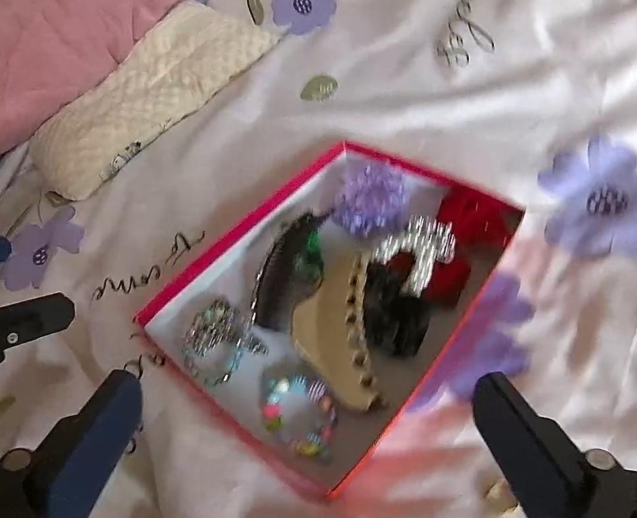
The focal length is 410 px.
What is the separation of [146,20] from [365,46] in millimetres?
417

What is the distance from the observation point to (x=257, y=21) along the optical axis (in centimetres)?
68.2

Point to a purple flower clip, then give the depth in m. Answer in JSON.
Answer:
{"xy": [369, 195], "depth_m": 0.370}

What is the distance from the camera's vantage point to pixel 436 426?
9.85 inches

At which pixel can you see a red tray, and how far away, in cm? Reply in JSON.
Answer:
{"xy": [228, 259], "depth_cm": 36.9}

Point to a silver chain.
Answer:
(215, 338)

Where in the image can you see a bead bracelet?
(299, 409)

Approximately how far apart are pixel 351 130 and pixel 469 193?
18.1cm

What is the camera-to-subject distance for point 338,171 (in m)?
0.429

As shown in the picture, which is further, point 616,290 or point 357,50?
point 357,50

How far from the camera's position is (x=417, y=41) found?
1.599ft

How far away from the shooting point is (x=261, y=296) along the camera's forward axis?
32.5 cm

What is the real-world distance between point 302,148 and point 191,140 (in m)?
0.166

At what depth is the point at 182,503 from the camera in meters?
0.212

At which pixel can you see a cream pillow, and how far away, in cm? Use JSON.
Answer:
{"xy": [155, 93], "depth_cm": 56.6}

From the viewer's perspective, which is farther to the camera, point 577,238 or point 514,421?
point 577,238

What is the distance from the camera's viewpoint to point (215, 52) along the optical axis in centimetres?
60.4

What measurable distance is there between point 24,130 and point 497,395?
0.716m

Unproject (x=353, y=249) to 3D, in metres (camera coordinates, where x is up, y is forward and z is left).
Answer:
(0.008, 0.361, -0.031)

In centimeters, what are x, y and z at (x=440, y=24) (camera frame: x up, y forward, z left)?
(30.7, 45.7, -16.4)

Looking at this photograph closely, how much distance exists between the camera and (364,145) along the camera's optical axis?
0.420 metres

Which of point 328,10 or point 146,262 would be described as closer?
point 146,262
